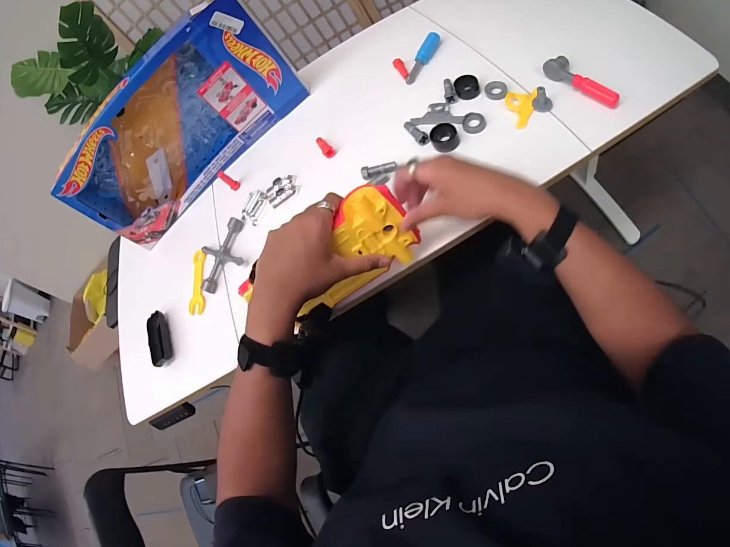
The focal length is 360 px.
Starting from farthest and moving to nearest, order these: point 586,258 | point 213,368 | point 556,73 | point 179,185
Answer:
point 179,185 → point 213,368 → point 556,73 → point 586,258

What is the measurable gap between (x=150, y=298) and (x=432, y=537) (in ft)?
2.421

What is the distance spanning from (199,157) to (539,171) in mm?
701

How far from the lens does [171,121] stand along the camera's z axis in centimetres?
63.2

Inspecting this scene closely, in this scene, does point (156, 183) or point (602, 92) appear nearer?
point (602, 92)

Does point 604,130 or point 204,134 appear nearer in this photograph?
point 604,130

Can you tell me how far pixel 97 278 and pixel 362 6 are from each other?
178.7 cm

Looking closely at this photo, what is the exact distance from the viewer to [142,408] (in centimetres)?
61.4

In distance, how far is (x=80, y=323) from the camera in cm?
161.7

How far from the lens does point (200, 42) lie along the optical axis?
0.499m

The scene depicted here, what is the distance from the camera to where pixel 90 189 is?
1.972ft

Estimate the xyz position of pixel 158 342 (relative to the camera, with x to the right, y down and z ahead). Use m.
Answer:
(-0.406, 0.140, 0.621)

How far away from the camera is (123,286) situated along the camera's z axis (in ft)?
2.570

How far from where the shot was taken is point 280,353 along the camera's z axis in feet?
1.172

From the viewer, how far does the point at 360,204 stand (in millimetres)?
393

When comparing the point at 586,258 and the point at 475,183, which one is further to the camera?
the point at 475,183

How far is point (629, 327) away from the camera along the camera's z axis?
10.83 inches

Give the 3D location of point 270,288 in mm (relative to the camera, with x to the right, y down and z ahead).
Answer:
(-97, 15, 364)

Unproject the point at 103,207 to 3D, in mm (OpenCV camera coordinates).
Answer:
(-585, -134, 642)

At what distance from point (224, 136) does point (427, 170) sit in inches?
22.52

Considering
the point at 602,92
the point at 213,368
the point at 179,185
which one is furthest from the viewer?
the point at 179,185

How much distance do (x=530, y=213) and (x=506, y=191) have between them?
0.034 metres

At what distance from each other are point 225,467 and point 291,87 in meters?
0.676
